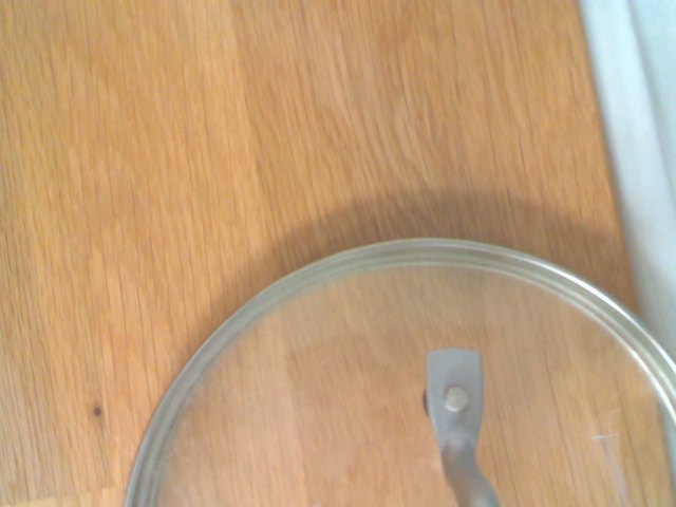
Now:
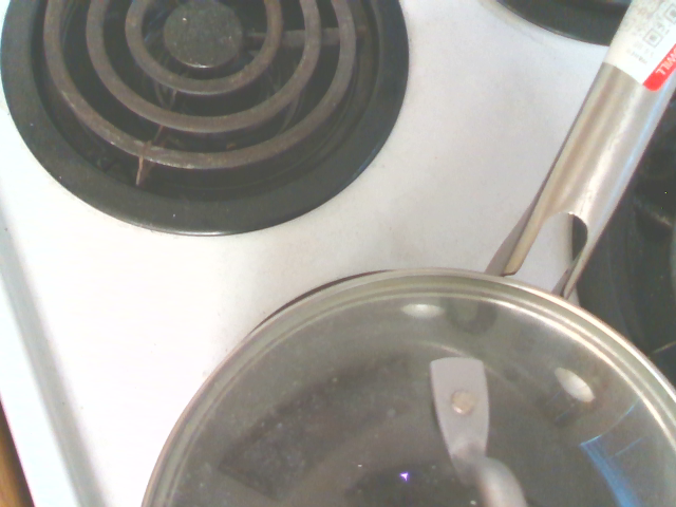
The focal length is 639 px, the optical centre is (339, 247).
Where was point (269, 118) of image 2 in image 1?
out of view
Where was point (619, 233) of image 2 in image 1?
out of view
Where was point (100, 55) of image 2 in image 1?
out of view
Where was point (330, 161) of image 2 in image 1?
out of view
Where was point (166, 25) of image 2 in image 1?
out of view
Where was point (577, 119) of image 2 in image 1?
out of view
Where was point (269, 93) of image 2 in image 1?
out of view
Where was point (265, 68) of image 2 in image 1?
out of view
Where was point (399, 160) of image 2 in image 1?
out of view
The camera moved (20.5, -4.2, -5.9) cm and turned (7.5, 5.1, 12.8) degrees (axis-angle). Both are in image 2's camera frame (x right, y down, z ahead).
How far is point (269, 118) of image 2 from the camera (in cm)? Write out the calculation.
In image 1: out of view, so can't triangulate
Depth: about 28.3 cm
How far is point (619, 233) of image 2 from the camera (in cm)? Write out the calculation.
In image 1: out of view, so can't triangulate
Depth: about 28.6 cm
